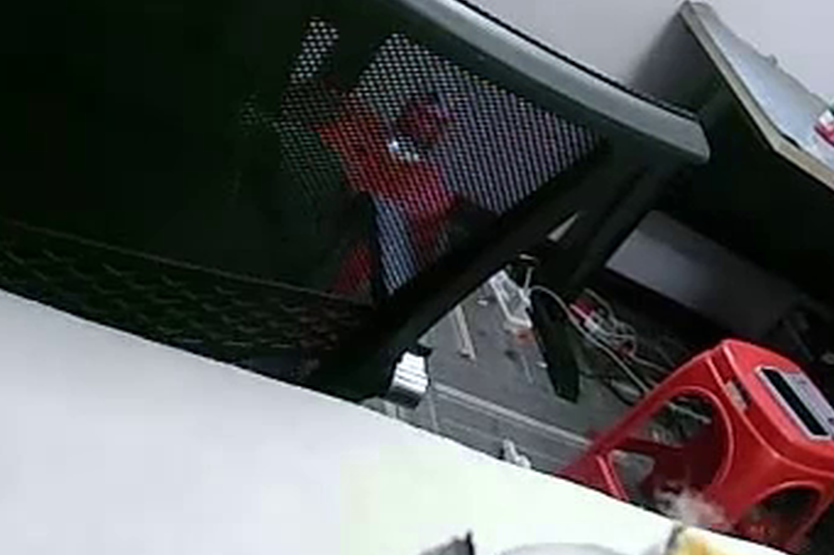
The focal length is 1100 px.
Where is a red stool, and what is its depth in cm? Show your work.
Location: (774, 438)
Edges: (702, 498), (748, 346)
Size in the image = √((748 - 702)² + (498 - 346)²) = 159 px
True size ≈ 27.4 cm
Distance = focal length × true size / size in the image = 1100 × 27.4 / 159 = 189.6 cm
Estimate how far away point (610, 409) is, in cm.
229.4
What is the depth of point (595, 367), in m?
2.389
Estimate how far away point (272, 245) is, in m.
0.733
